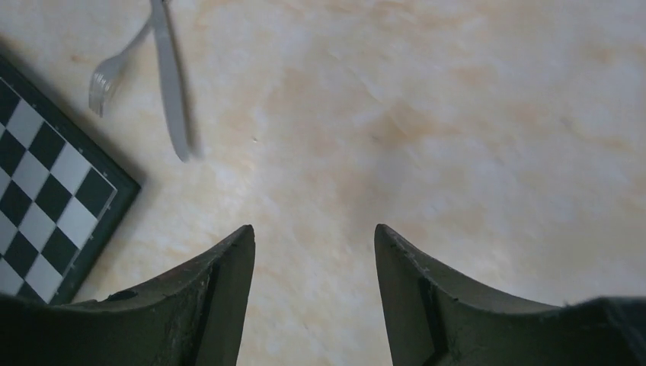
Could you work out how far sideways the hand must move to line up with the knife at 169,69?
133 millimetres to the left

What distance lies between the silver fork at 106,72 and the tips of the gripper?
Approximately 274 millimetres

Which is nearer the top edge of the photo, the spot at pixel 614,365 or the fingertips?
The fingertips

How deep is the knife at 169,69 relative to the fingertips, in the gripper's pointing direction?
Approximately 188 millimetres

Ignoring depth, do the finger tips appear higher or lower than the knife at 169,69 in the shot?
Lower

